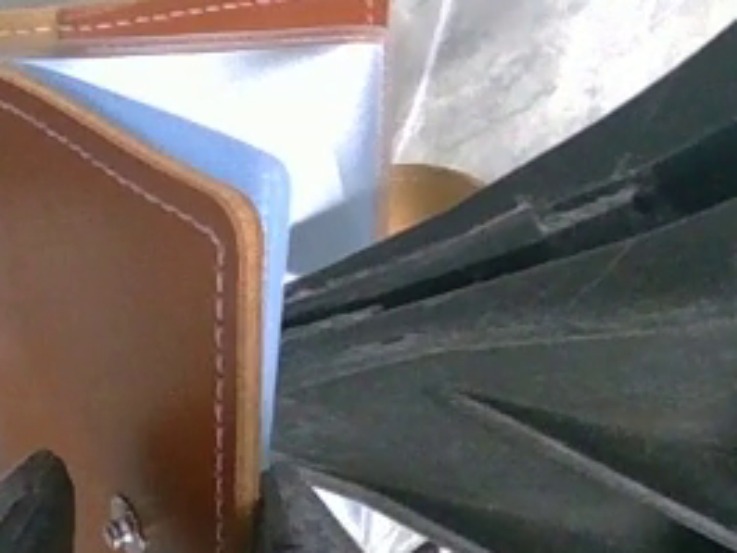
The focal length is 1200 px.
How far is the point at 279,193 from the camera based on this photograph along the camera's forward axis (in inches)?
5.06

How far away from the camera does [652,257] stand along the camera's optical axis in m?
0.14

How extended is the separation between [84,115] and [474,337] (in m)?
0.05

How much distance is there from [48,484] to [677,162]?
8.4 centimetres

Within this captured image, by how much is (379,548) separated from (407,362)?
16.8 cm

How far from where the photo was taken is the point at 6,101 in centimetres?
14.8

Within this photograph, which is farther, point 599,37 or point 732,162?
point 599,37

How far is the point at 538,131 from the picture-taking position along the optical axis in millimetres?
290

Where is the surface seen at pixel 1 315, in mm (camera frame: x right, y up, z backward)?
(-55, -6, -173)

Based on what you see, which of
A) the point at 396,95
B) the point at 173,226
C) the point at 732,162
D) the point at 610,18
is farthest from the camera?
the point at 610,18

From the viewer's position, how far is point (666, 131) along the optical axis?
0.506 ft

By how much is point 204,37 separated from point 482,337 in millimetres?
71

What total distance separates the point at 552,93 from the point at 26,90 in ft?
0.55

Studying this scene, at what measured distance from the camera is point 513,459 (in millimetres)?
163

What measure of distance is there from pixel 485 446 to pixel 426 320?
22 millimetres

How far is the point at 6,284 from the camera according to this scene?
166mm

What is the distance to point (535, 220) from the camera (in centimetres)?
15.6

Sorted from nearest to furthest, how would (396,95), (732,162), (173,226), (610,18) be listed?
(173,226) → (732,162) → (396,95) → (610,18)

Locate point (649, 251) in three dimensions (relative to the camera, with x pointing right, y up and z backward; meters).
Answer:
(0.031, 0.003, -0.142)

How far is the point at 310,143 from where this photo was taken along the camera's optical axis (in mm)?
183

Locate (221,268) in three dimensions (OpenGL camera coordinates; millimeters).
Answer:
(-15, 1, -119)

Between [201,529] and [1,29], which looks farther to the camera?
[1,29]
